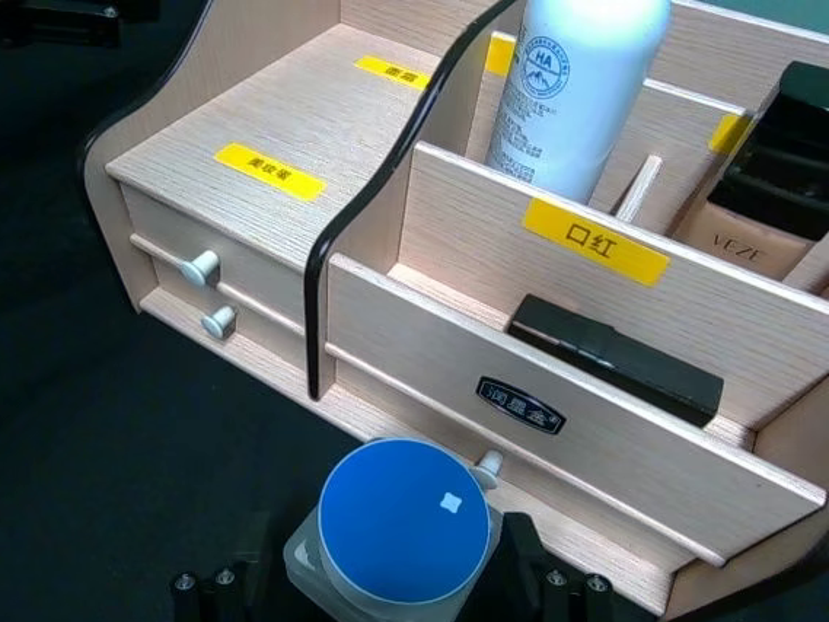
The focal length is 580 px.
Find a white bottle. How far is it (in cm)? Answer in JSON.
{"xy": [574, 88], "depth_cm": 17.8}
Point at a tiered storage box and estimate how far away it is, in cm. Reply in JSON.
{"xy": [262, 139], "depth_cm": 24.9}
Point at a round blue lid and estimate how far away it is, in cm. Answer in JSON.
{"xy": [402, 529], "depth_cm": 17.5}
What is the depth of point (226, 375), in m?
0.269
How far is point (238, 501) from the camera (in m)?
0.232
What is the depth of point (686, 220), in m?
0.213
